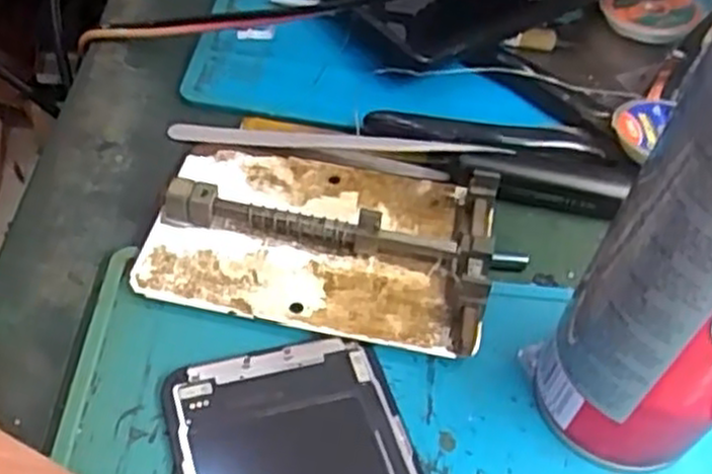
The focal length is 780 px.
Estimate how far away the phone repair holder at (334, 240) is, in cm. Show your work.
Edge pixels: (155, 215), (490, 281)
True size ≈ 11.9 cm
Apparent size = sqrt((490 - 155)^2 + (281 - 215)^2) = 341 px
Distance from the camera = focal length * true size / apparent size = 780 * 11.9 / 341 = 27.2 cm
